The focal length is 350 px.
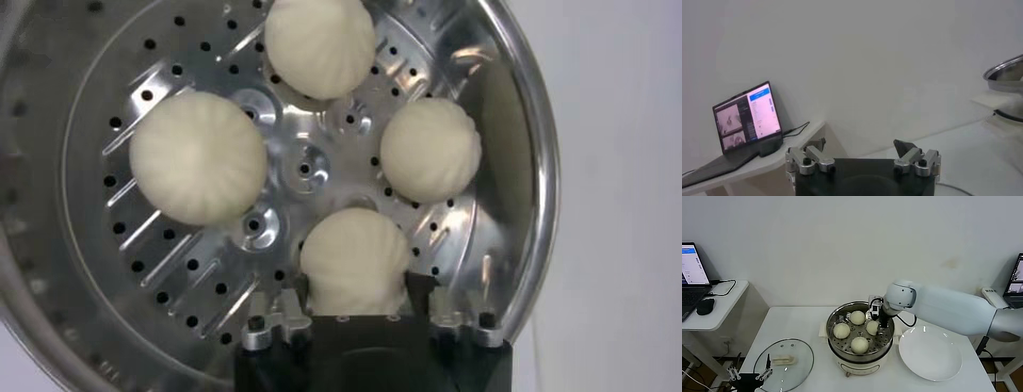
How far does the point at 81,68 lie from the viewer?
201mm

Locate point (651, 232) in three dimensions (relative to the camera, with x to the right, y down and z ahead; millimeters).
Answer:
(312, 31, 352)

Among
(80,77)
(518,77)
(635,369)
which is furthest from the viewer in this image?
(635,369)

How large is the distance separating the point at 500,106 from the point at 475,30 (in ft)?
0.181

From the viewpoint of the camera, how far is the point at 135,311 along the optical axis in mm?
200

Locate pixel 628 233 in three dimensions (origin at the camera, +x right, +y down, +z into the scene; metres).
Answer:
(0.297, 0.033, 0.362)

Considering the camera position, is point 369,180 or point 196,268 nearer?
point 196,268

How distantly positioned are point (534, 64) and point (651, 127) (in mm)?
221

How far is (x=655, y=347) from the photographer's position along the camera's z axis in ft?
1.124

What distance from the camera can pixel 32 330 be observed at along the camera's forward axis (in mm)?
132

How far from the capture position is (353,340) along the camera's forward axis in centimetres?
14.8

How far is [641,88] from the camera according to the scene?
0.356 meters

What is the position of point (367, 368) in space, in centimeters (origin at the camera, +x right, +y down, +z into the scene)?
(0.9, 6.2, 13.0)

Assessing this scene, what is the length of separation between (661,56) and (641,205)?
14.6cm

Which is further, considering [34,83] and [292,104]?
[292,104]

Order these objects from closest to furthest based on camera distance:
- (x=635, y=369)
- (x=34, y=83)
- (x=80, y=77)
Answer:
1. (x=34, y=83)
2. (x=80, y=77)
3. (x=635, y=369)

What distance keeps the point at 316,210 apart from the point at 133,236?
0.370 ft

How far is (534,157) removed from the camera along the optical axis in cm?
22.8

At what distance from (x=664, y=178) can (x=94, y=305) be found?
0.489 meters

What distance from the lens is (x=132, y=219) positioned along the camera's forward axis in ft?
0.683

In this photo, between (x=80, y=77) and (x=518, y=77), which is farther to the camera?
(x=518, y=77)

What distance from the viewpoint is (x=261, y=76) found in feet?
0.790

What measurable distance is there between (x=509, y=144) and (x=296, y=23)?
16.2 cm
